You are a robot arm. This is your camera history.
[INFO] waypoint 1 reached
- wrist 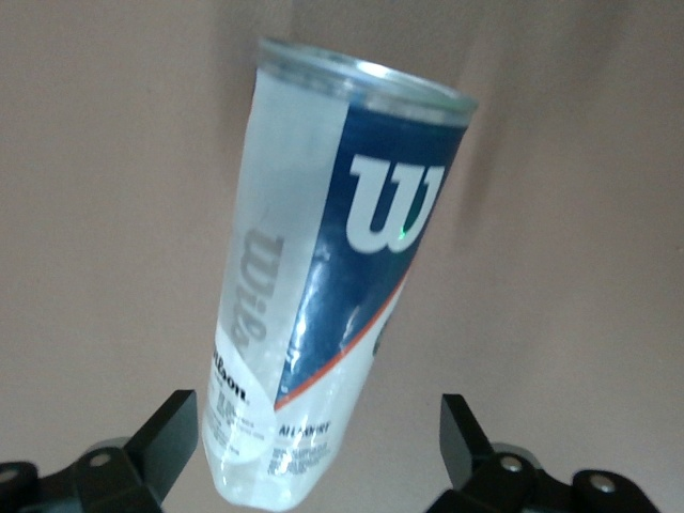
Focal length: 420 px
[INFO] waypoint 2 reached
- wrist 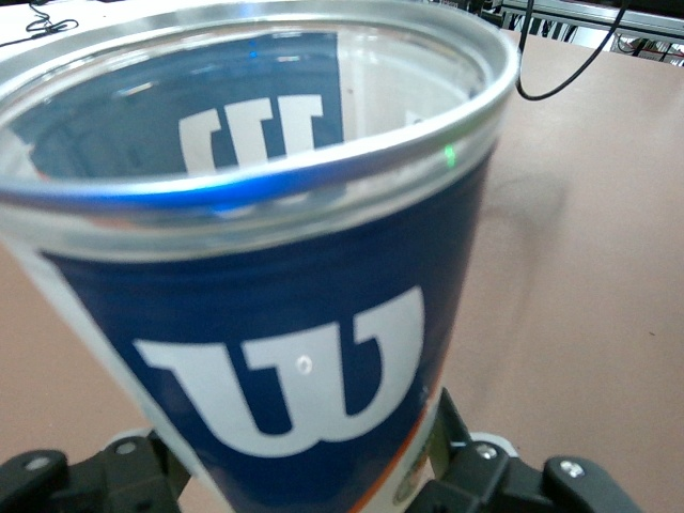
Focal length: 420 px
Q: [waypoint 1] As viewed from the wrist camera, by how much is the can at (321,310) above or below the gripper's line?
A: up by 1.8 inches
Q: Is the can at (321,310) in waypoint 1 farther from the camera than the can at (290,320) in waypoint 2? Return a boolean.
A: true
